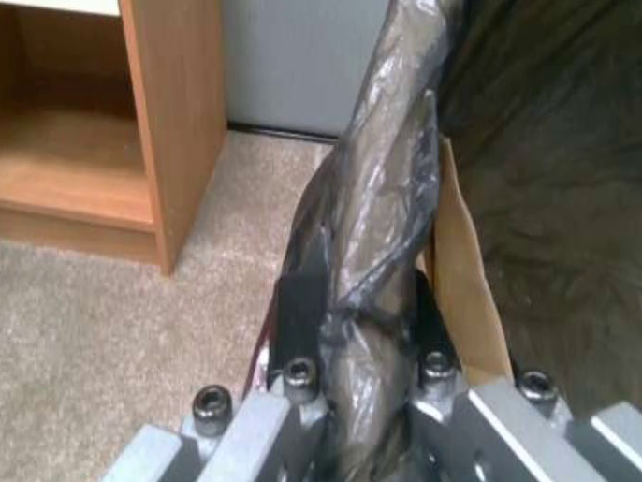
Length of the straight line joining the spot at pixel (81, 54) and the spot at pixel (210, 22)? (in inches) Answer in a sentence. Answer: From the spot at pixel (81, 54) to the spot at pixel (210, 22) it is 11.4 in.
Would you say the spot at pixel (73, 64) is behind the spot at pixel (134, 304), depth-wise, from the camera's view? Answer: yes
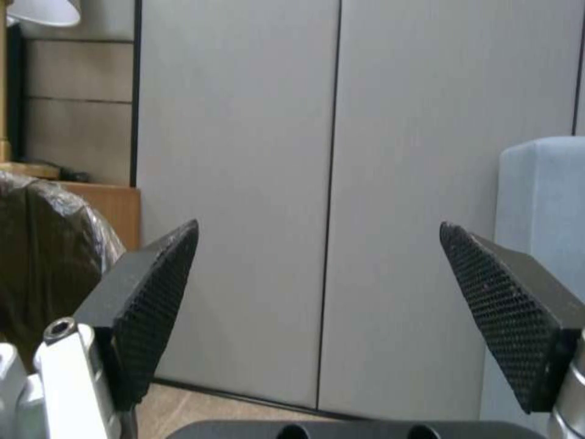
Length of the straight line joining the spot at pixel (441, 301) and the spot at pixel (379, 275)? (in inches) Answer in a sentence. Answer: From the spot at pixel (441, 301) to the spot at pixel (379, 275) it is 5.9 in.
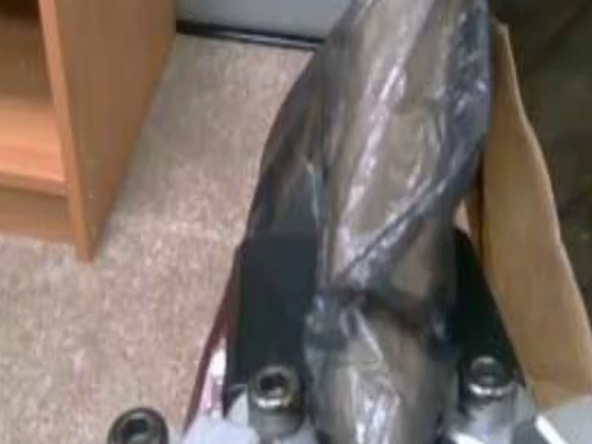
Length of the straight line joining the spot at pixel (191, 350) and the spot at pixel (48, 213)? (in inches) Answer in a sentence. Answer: From the spot at pixel (191, 350) to the spot at pixel (48, 213) it is 6.7 in.
